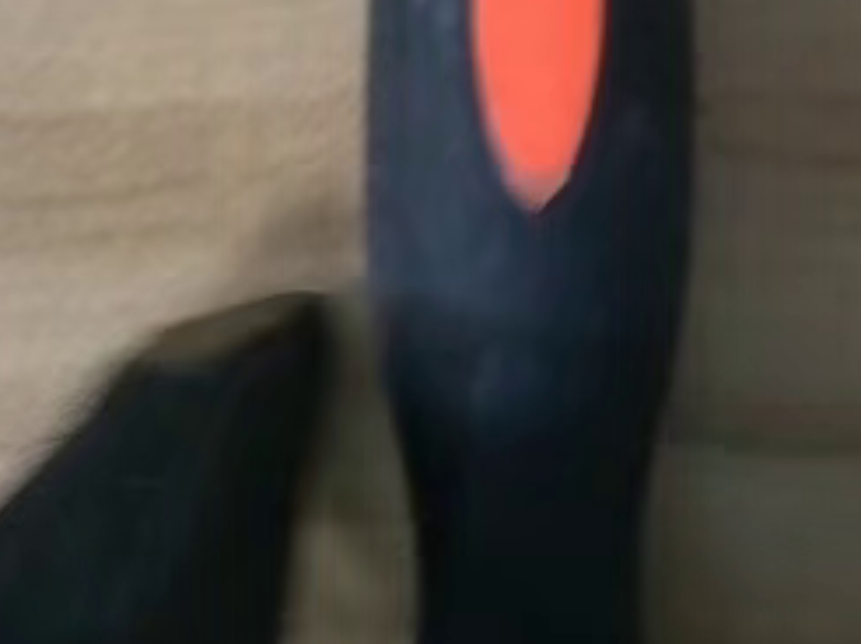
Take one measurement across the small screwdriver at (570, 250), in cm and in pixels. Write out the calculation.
True size ~ 2.2 cm
Opposite edges: (365, 250), (687, 250)
Apparent size = 687 - 365 = 322 px
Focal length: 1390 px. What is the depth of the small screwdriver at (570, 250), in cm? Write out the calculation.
Depth = focal length * true size / apparent size = 1390 * 2.2 / 322 = 9.5 cm
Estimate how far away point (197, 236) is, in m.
0.113
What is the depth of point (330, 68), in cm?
11.7
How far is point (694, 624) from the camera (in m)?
0.102
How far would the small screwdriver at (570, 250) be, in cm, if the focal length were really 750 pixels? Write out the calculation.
Depth = focal length * true size / apparent size = 750 * 2.2 / 322 = 5.1 cm
